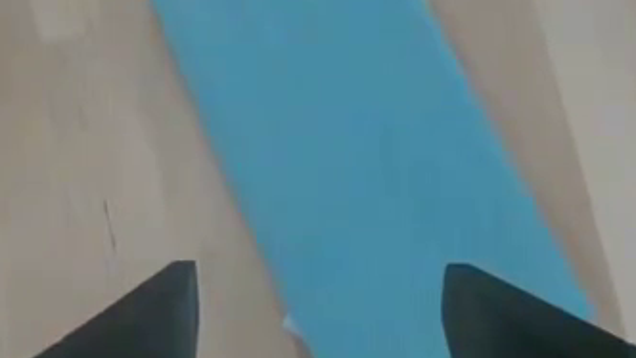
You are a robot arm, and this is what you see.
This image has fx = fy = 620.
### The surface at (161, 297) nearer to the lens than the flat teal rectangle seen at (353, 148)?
yes

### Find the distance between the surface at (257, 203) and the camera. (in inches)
approximately 10.6 in

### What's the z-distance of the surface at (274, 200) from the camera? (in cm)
approximately 26.9 cm

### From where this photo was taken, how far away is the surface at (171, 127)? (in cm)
approximately 29.0 cm

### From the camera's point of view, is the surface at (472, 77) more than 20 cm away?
yes

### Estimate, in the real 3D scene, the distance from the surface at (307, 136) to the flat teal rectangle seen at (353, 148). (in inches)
approximately 0.8 in

